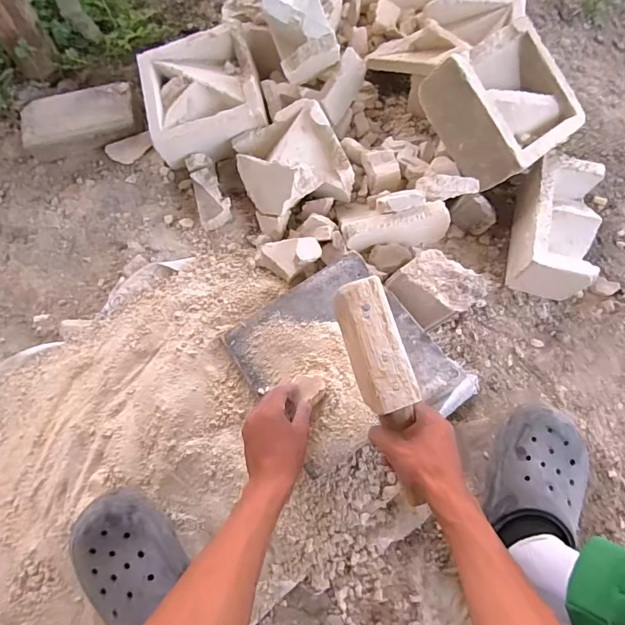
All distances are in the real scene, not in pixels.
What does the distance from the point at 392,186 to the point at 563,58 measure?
0.460 m

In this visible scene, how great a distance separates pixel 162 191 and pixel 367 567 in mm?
700

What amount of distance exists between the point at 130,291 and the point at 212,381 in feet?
0.733

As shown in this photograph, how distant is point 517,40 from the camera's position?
694 millimetres

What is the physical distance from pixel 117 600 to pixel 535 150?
0.812m

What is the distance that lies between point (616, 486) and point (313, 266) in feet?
1.754

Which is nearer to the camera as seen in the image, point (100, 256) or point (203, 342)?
point (203, 342)

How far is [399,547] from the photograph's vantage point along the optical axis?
1.959ft

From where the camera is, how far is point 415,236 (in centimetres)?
71.7

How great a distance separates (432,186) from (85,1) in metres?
0.783

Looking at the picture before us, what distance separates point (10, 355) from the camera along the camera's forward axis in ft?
2.376

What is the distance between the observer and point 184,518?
581 millimetres

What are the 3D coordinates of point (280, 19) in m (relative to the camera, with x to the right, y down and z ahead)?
(-0.051, -0.464, 0.695)

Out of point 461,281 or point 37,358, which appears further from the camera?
point 37,358

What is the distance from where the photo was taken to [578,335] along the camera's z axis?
69.1cm

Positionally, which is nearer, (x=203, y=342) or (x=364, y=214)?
(x=203, y=342)

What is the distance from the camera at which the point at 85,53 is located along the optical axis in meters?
0.892

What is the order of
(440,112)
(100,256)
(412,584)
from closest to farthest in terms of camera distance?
1. (412,584)
2. (440,112)
3. (100,256)

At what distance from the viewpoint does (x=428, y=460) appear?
17.88 inches

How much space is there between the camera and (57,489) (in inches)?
22.97

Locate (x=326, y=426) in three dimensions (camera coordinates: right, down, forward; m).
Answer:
(0.018, 0.153, 0.587)

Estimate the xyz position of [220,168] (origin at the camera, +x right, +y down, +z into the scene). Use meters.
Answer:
(-0.171, -0.268, 0.818)

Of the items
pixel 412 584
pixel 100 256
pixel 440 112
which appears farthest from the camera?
pixel 100 256
